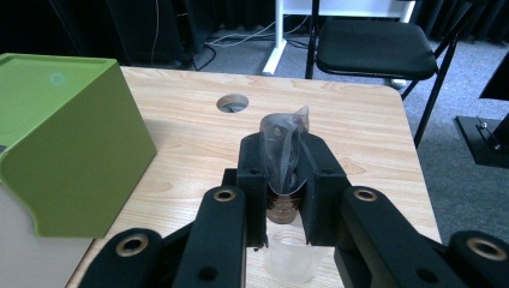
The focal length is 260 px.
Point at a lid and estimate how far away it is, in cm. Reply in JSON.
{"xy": [59, 138], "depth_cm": 19.6}
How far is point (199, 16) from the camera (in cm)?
165.8
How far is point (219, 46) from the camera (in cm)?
194.2
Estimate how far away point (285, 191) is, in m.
0.090
